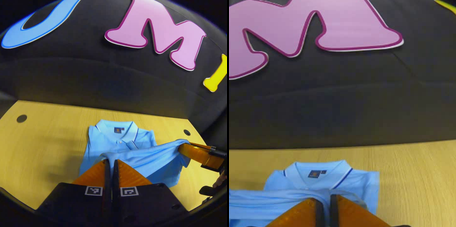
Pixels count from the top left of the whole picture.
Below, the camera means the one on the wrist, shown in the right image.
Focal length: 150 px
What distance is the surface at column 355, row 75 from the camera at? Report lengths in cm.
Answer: 29.9 cm
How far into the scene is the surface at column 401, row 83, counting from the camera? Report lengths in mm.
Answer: 300 mm
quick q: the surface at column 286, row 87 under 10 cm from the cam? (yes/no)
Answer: No
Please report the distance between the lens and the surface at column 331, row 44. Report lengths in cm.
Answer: 25.4 cm
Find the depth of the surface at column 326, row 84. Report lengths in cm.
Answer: 31.7 cm
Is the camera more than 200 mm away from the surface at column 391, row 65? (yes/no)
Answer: Yes
